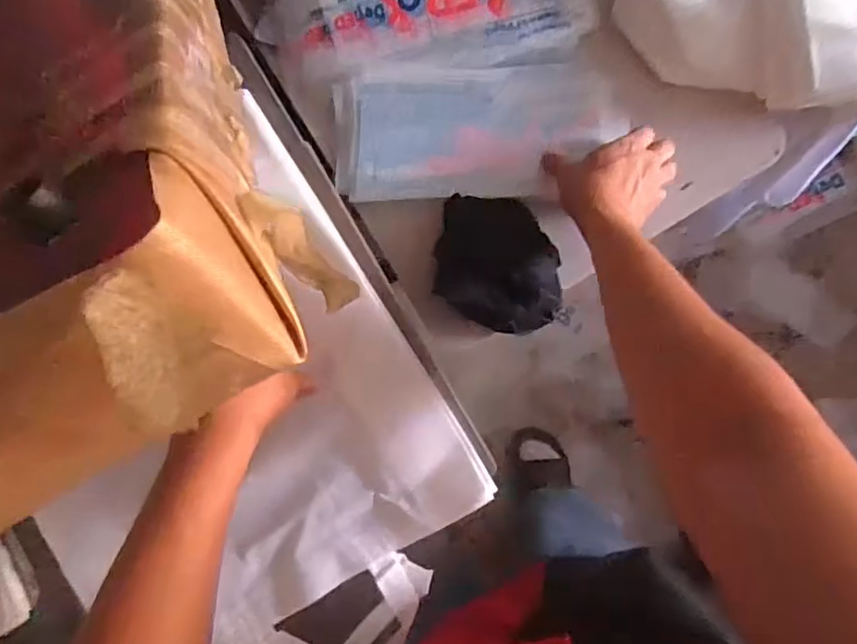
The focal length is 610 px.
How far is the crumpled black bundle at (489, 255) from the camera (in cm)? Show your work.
Endpoints: (497, 198), (497, 332)
Real size ~ 13.0 cm
Size in the image = 332 - 198 = 134 px
Distance = focal length * real size / size in the image = 610 * 13.0 / 134 = 59.2 cm
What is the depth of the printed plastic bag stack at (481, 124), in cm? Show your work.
Endpoints: (337, 135), (628, 125)
Real size ~ 29.4 cm
Size in the image = sqrt((628 - 337)**2 + (135 - 125)**2) = 291 px
Distance = focal length * real size / size in the image = 610 * 29.4 / 291 = 61.6 cm
